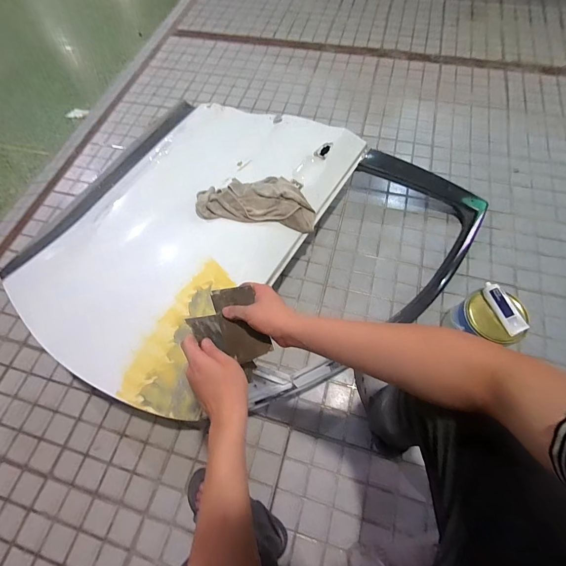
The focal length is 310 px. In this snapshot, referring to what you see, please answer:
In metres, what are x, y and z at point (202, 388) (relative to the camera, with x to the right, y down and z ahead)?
(-0.112, 0.146, 0.434)

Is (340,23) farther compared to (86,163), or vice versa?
(340,23)

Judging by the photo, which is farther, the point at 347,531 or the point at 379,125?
the point at 379,125

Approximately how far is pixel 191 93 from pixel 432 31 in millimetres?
1624

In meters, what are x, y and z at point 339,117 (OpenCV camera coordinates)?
(0.287, -0.849, 1.609)

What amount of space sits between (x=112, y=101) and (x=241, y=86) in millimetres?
771

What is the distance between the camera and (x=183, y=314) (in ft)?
2.905

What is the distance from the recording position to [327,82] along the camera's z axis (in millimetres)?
1792

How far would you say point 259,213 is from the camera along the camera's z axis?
3.285 feet

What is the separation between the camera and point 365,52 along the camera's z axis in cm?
188.8

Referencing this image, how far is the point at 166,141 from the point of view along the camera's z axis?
52.30 inches

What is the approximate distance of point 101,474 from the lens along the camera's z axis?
908 millimetres

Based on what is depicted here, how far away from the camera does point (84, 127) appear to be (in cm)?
178.3

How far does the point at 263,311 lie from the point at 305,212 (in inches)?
24.72

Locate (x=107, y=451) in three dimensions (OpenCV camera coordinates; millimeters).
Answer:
(-518, 498, 929)

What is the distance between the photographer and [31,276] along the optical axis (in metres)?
1.040

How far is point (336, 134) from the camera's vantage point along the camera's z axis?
1.167 meters

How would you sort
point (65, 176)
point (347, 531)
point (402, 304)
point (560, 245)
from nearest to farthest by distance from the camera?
point (347, 531) < point (402, 304) < point (560, 245) < point (65, 176)

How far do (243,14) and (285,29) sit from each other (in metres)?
0.391

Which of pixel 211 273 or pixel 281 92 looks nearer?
pixel 211 273

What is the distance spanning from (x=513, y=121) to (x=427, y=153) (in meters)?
0.615

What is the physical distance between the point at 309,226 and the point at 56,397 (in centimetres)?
99.3

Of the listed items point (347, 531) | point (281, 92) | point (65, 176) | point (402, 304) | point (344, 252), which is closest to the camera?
point (347, 531)
